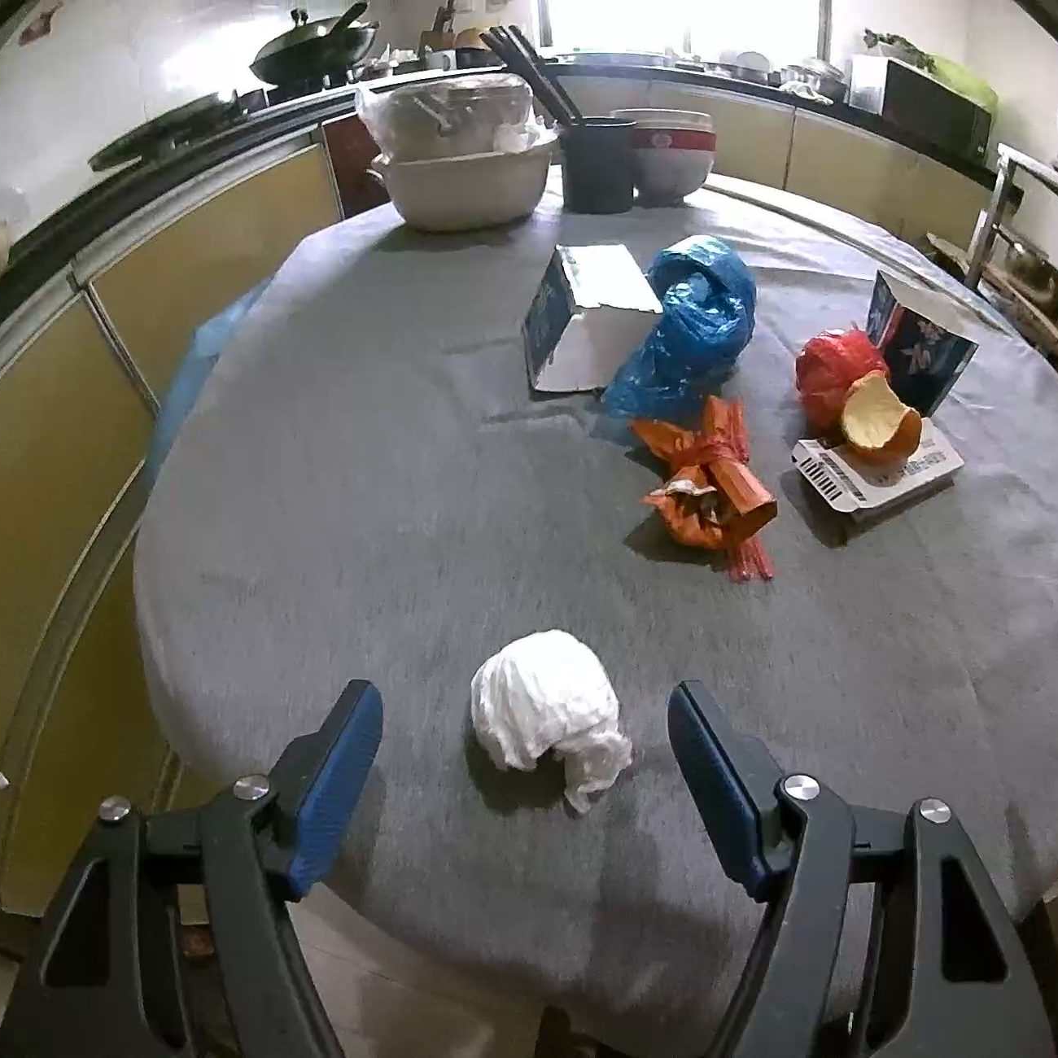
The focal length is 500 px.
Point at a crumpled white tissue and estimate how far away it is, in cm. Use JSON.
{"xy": [547, 715], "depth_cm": 12.6}
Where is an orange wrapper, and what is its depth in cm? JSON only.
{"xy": [708, 481], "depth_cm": 19.0}
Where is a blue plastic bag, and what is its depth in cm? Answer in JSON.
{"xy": [692, 317], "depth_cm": 20.4}
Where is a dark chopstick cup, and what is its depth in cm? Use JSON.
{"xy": [598, 159], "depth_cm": 36.9}
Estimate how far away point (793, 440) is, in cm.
22.4
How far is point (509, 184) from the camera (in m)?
0.355
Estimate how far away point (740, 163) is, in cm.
101.2
